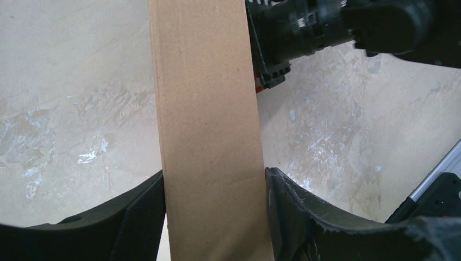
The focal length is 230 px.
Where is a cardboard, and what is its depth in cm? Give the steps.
Pixel: (207, 112)
Edges: (159, 135), (258, 125)
Size in pixels = sqrt((258 - 159)**2 + (135 - 125)**2) = 100 px
Physical size ~ 5.6 cm
Distance from the camera = focal length * physical size / size in pixels = 230 * 5.6 / 100 = 12.9 cm
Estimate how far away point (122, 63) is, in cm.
31.5
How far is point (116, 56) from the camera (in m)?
0.315
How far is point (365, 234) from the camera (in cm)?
4.5
